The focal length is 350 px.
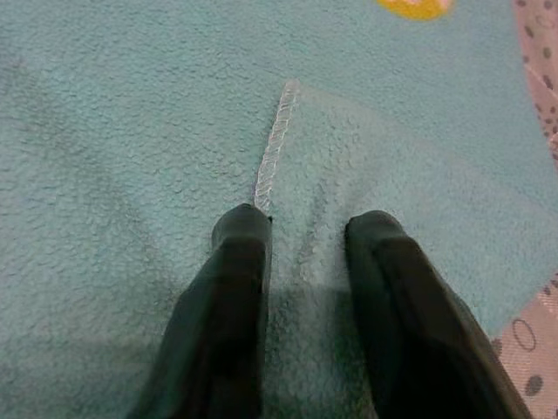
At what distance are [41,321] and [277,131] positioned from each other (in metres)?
0.081

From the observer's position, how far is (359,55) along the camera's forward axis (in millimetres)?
131

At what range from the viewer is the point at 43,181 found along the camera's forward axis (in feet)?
0.302

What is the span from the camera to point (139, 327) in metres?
0.085

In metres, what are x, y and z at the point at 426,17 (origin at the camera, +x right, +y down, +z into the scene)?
(0.065, -0.083, 0.156)

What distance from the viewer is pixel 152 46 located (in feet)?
0.370

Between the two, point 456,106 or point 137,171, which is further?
point 456,106

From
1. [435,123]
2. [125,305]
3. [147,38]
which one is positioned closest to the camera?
[125,305]

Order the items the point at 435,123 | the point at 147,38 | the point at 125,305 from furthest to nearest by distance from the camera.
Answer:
the point at 435,123
the point at 147,38
the point at 125,305

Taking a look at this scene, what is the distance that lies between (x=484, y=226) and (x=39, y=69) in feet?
0.479

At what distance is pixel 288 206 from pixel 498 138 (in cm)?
9.5

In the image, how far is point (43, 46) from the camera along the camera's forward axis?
10.0cm

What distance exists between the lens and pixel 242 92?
0.119m

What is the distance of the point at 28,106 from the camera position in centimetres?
9.5

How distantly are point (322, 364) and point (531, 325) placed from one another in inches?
2.95

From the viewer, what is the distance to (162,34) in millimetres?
113

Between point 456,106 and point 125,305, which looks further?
point 456,106

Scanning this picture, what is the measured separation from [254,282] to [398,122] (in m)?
0.094

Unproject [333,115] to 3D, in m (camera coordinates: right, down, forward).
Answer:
(0.019, -0.031, 0.123)

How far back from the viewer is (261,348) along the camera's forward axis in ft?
0.208

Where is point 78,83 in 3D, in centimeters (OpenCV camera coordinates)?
(-5.7, -3.5, 10.1)

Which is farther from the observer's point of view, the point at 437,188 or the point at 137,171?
the point at 437,188
